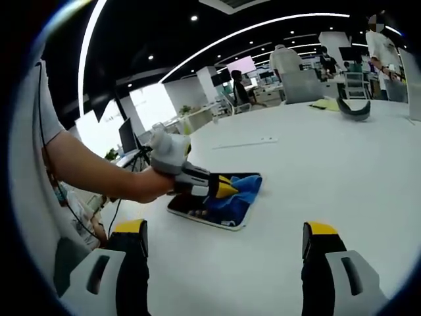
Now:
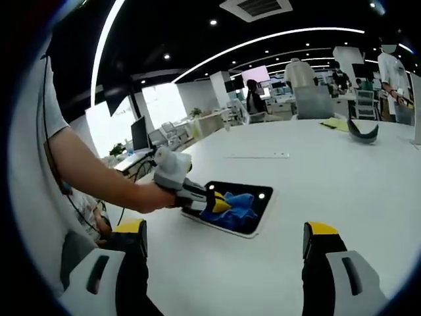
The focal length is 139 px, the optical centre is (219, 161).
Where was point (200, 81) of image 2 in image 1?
[187, 78]
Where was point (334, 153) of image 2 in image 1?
[326, 133]
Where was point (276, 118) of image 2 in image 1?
[264, 106]
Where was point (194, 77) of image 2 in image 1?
[180, 75]
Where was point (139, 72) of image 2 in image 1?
[125, 76]
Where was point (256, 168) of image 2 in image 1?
[244, 155]
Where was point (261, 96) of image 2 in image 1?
[248, 86]
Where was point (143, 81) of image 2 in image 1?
[129, 85]
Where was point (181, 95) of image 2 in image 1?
[169, 94]
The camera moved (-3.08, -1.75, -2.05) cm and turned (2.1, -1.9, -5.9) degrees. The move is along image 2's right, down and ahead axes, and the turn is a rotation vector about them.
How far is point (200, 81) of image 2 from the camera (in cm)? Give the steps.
Same point in image 1: (187, 78)
Lens distortion: too large to triangulate
Depth by eye ≈ 573.0 cm
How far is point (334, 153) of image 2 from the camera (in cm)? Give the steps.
Same point in image 1: (326, 133)
Lens distortion: too large to triangulate
Depth by eye ≈ 37.3 cm
